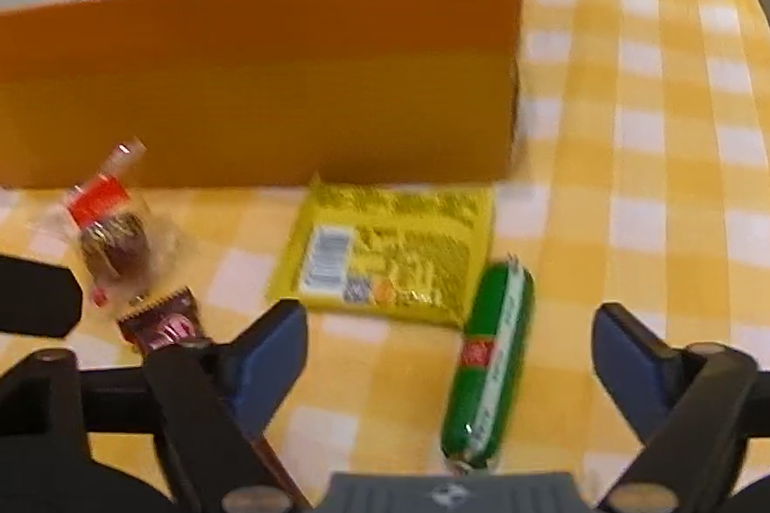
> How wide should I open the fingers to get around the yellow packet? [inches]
3.3 inches or so.
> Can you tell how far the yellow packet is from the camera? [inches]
Looks like 10.6 inches.
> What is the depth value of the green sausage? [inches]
Somewhere near 9.2 inches.
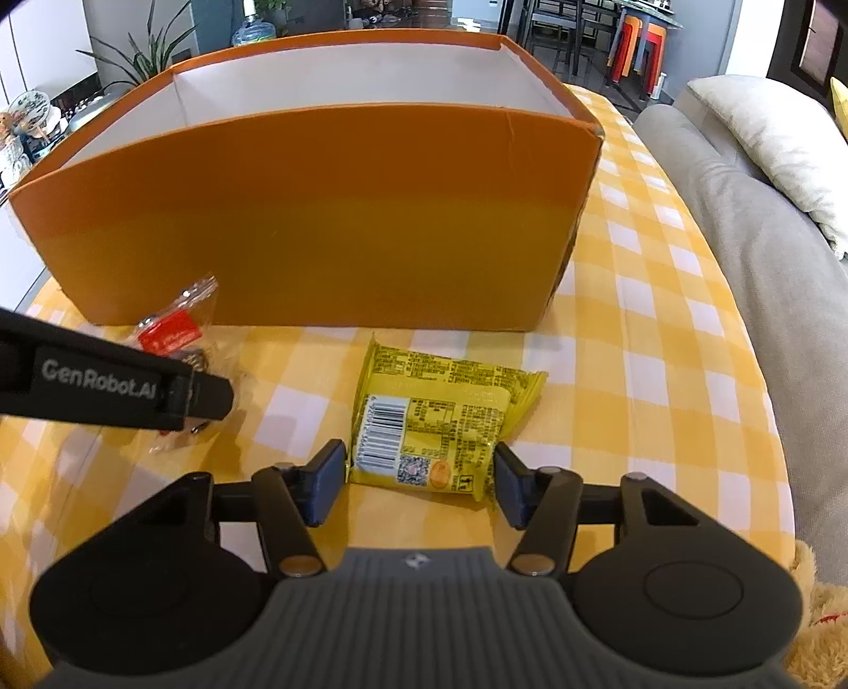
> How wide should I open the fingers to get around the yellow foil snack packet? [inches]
2.2 inches or so.
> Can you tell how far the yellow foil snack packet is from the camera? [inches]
Looks like 5.7 inches.
